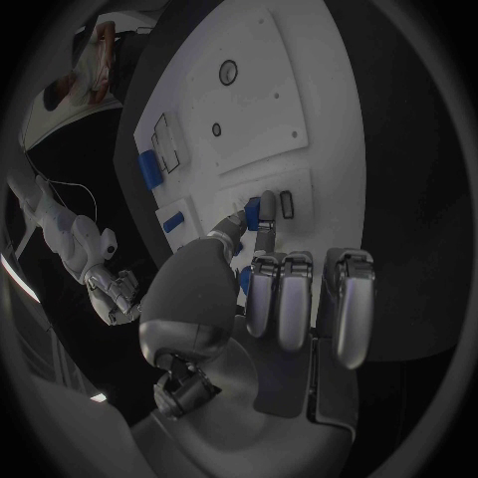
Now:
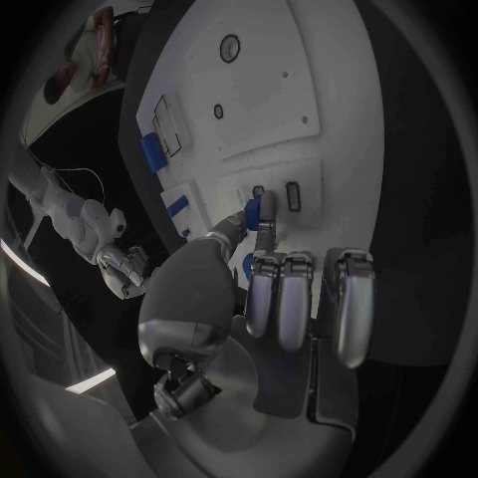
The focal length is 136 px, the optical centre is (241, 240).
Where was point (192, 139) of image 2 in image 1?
[190, 157]
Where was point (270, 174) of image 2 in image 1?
[264, 186]
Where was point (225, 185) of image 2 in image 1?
[222, 199]
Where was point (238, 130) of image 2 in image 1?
[235, 147]
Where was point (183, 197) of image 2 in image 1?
[179, 213]
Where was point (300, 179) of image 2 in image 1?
[292, 188]
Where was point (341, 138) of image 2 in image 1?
[327, 148]
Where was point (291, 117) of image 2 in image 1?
[282, 132]
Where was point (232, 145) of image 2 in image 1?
[229, 161]
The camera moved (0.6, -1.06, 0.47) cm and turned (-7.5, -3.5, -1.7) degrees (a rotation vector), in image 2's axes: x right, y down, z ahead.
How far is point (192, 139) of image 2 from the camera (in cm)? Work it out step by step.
In image 1: (190, 157)
Lens distortion: too large to triangulate
Depth by eye ≈ 15.1 cm
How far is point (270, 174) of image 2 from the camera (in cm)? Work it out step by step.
In image 1: (264, 186)
Lens distortion: too large to triangulate
Depth by eye ≈ 11.3 cm
